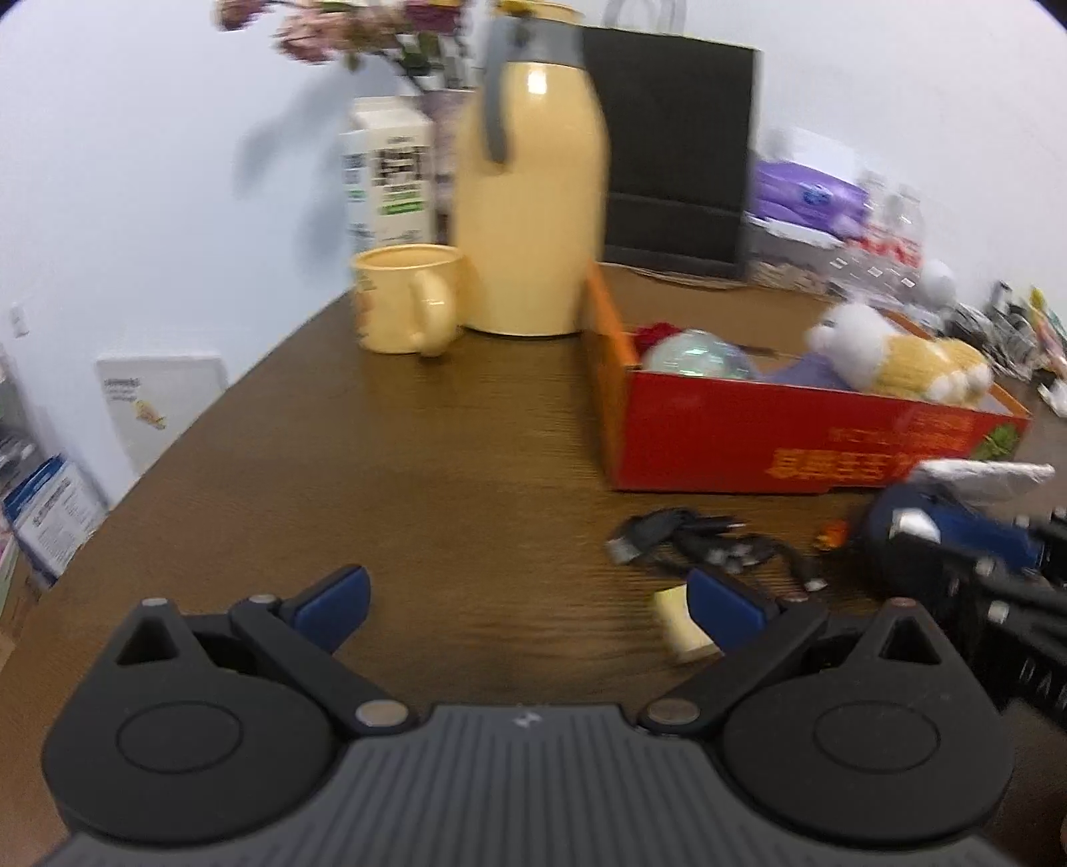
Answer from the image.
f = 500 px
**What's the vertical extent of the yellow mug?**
76 millimeters

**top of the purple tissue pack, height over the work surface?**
179 millimeters

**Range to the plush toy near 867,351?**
257 millimeters

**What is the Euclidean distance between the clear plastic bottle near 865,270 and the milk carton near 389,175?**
620 millimeters

